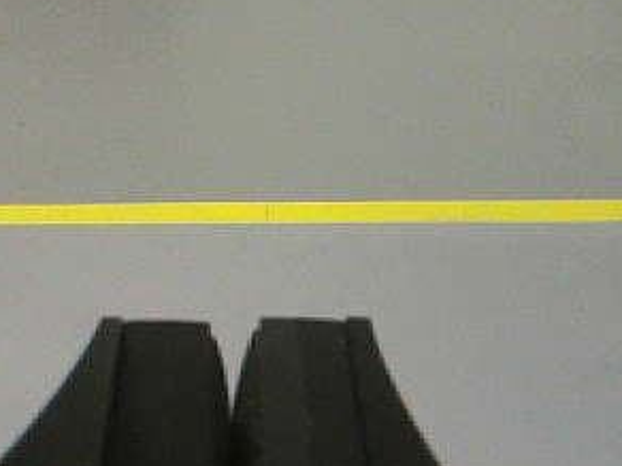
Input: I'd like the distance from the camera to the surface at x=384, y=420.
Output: It's about 0.102 meters away.
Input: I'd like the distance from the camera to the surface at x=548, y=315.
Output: It's about 1.447 meters away.
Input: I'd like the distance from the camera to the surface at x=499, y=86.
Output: It's about 1.930 meters away.
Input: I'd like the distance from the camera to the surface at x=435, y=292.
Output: It's about 1.489 meters away.
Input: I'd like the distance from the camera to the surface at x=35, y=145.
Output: It's about 1.793 meters away.
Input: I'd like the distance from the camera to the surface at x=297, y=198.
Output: It's about 1.665 meters away.
